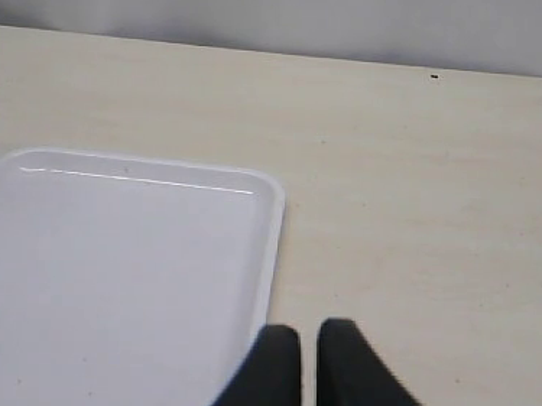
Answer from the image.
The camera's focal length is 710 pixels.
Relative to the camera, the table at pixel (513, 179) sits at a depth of 50.8 cm.
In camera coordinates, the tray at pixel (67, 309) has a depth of 37.0 cm.
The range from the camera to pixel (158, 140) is 52.1 cm.
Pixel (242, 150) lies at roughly 51.8 cm from the camera.
